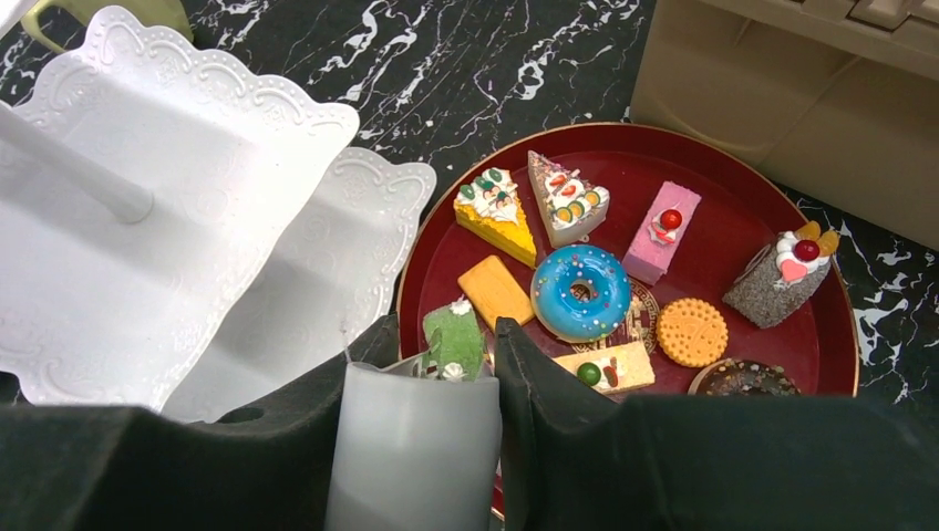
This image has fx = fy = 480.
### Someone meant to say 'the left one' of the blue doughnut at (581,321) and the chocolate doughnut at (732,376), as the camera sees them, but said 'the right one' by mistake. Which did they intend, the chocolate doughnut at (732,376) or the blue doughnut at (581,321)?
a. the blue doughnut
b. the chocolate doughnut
a.

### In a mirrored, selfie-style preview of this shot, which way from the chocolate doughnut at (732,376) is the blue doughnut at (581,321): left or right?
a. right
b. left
a.

